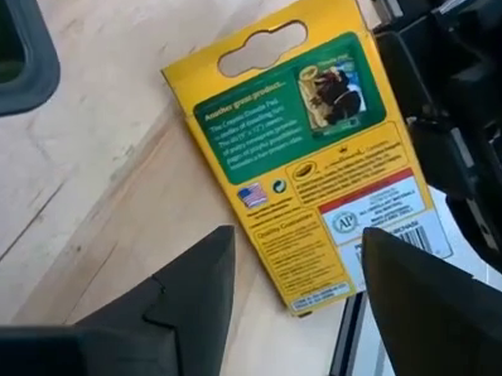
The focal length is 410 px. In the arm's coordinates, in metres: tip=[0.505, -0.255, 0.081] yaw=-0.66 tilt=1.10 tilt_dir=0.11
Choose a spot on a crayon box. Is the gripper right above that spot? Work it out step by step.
Crayon box: at (303, 156)
Where the gripper would land: (169, 255)
Gap right in the picture ~ 0.030 m
Gap up in the picture ~ 0.037 m
Picture right, in the arm's axes = (cos(yaw), sin(yaw)) = (cos(-0.66), sin(-0.66)) = (0.790, -0.613)
Picture up, in the arm's axes = (-sin(yaw), cos(yaw)) = (0.613, 0.790)
Move = gap right * picture right + gap up * picture up = 0.030 * (0.790, -0.613) + 0.037 * (0.613, 0.790) = (0.046, 0.011) m
New position = tip + move = (0.505, -0.255) + (0.046, 0.011) = (0.551, -0.244) m
Length of the move = sqrt(0.046**2 + 0.011**2) = 0.047 m
Lined up (within 0.02 m)? 0.047 >= 0.02, so no
